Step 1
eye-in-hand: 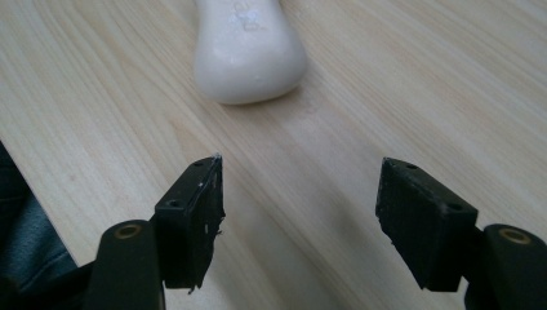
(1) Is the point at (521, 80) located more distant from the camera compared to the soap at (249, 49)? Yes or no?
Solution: yes
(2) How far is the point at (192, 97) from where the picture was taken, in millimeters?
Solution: 143 mm
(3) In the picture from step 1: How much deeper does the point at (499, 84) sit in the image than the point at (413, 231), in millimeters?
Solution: 69 mm
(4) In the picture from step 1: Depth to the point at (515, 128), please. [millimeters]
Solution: 138 mm
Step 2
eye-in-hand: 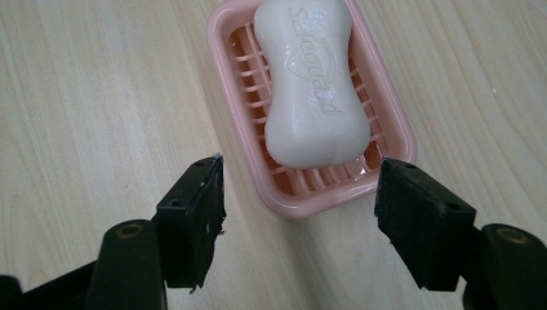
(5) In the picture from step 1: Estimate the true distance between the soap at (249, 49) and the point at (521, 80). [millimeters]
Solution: 144 mm
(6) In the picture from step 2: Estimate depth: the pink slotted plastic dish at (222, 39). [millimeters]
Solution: 148 mm
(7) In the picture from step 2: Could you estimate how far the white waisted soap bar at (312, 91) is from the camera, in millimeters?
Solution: 129 mm
